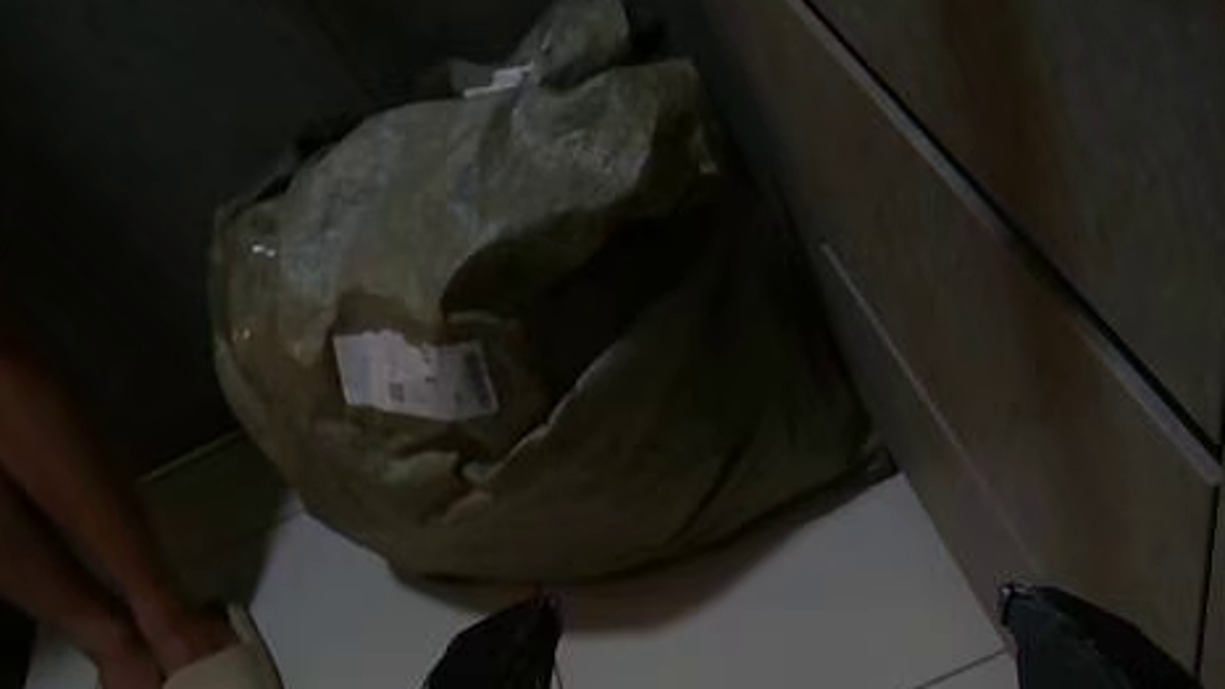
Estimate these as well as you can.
Tell me the width of the crumpled olive-green sack in the real world. [centimetres]
Answer: About 49.4 cm across.
The crumpled olive-green sack is how far from the camera, in centimetres?
Answer: About 81.4 cm.
